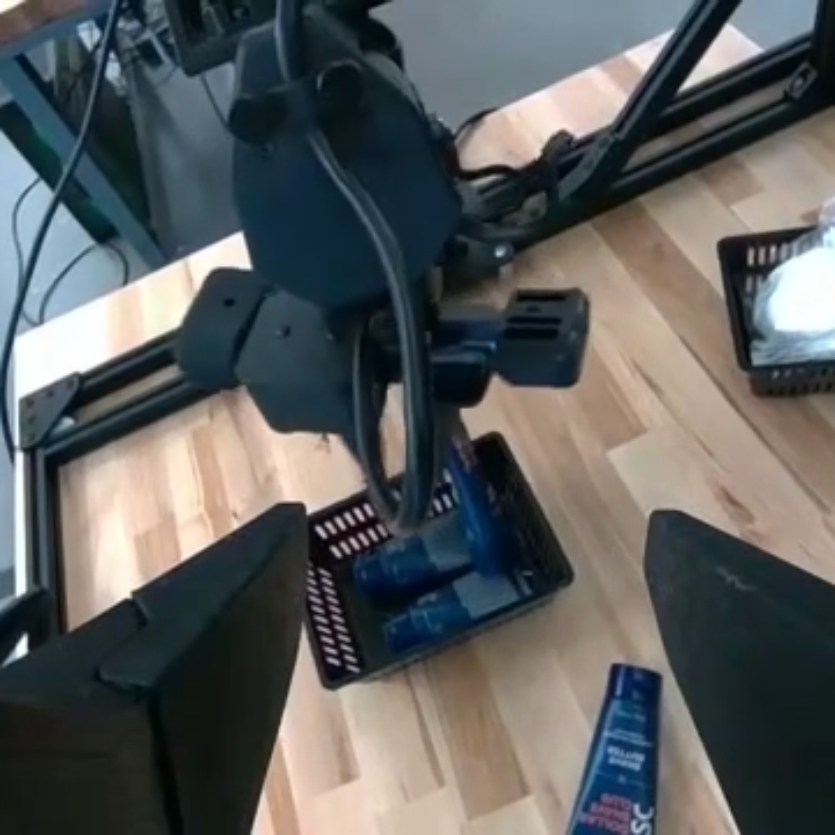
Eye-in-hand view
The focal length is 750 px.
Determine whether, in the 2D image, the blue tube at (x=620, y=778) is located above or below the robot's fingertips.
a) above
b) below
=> b)
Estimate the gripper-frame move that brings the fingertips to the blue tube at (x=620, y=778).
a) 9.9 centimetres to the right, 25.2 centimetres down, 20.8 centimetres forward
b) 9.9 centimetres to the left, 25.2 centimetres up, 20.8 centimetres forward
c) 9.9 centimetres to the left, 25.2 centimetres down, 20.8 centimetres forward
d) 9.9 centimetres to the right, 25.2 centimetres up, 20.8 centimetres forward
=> a)
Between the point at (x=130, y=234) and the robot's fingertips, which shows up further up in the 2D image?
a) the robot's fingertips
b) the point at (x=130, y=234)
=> b)
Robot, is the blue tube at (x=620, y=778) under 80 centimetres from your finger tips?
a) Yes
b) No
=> a)
